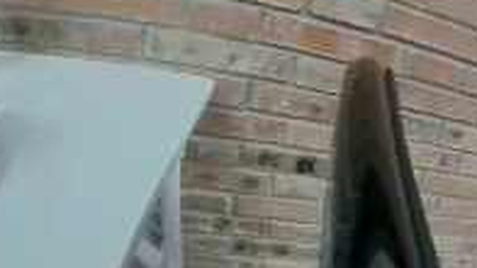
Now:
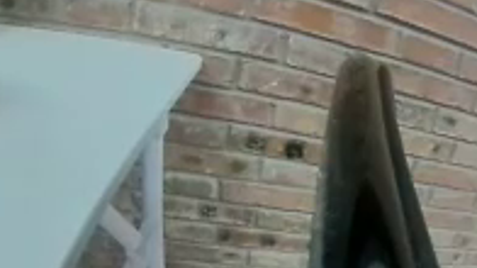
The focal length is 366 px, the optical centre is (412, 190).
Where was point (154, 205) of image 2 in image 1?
[173, 222]
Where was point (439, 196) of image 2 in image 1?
[446, 205]
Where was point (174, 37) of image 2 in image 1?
[186, 62]
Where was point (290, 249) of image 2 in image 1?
[303, 258]
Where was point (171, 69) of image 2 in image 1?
[187, 100]
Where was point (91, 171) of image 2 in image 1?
[120, 211]
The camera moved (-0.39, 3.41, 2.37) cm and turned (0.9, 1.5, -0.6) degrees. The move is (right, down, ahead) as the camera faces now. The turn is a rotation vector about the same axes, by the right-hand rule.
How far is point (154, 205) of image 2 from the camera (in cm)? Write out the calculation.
Same point in image 1: (173, 222)
Lens distortion: too large to triangulate
Depth ≈ 48.4 cm
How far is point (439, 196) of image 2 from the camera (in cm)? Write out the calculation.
Same point in image 1: (446, 205)
Lens distortion: small
Without the rotation = (446, 205) rotated by (-0.9, -1.5, 0.6) degrees = (436, 211)
Shift in y = 211 − 196 = 15 px
Pixels from centre = 211 − 190 = 21 px
Depth = (focal length × move down − pixels from centre × move ahead) ÷ shift = (366 × 3.41 − 21 × 2.37) ÷ 15 = (1248.06 − 49.77) ÷ 15 = 1198.29 ÷ 15 = 79.9 cm
